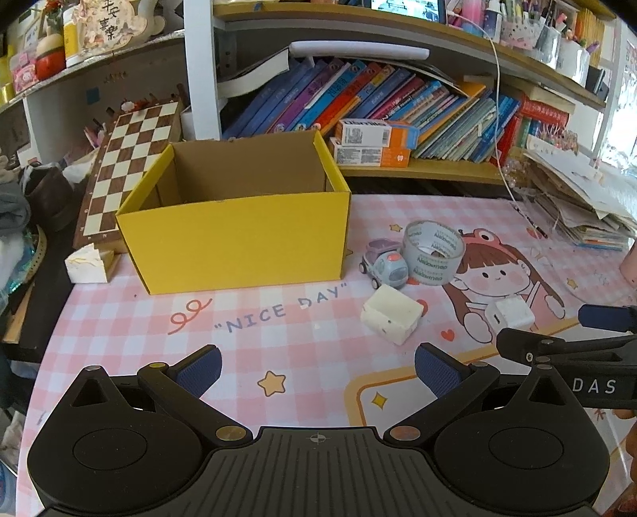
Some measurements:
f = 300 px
Looking at this photo, what's the depth of the mat at (279, 342)?
Around 289 millimetres.
Checking: how far is the box at (235, 243) from point (323, 273)?
Around 107 millimetres.
Need depth of the box at (235, 243) from the camera.
Around 292 millimetres.
I'm trying to figure out if point (492, 393) or point (565, 256) is closer to the camera. Which?
Point (492, 393).
How far is point (196, 406) from me, looking through this camera?
Around 70 millimetres.
